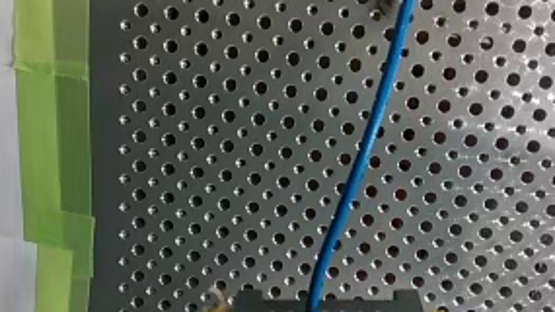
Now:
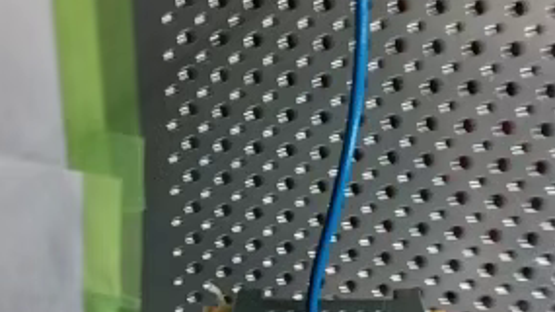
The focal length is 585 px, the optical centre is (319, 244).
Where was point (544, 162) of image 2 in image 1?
[424, 254]
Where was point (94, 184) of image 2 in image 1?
[47, 253]
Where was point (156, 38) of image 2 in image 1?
[110, 136]
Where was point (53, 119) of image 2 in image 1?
[11, 197]
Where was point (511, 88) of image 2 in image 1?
[400, 196]
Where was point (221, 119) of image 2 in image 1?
[164, 206]
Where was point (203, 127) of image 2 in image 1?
[148, 211]
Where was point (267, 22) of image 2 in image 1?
[207, 131]
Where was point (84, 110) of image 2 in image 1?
[41, 191]
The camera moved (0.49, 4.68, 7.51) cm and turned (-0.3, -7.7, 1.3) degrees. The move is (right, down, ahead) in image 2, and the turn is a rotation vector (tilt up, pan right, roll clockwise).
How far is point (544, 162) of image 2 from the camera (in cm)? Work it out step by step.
In image 1: (424, 254)
Lens distortion: small
With the camera's turn undone = (424, 254) rotated by (0.3, 7.7, -1.3) degrees = (508, 248)
Shift in y = 248 - 162 = 86 px
Pixels from centre = 248 - 244 = 4 px
Depth = (focal length * move down - pixels from centre * move ahead) / shift = (585 * 4.68 - 4 * 7.51) / 86 = (2737.8 - 30.04) / 86 = 2707.76 / 86 = 31.5 cm
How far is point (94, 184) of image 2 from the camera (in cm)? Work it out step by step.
In image 1: (47, 253)
Lens distortion: small
With the camera's turn undone = (47, 253) rotated by (0.3, 7.7, -1.3) degrees = (138, 255)
Shift in y = 255 - 184 = 71 px
Pixels from centre = 255 - 244 = 11 px
Depth = (focal length * move down - pixels from centre * move ahead) / shift = (585 * 4.68 - 11 * 7.51) / 71 = (2737.8 - 82.61) / 71 = 2655.19 / 71 = 37.4 cm
